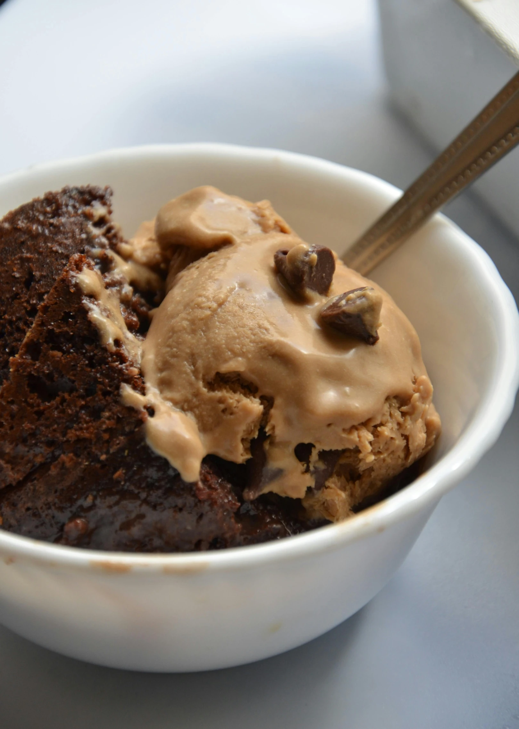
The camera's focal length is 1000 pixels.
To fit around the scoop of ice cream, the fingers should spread 6.2 cm.
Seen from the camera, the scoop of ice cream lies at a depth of 17.5 cm.
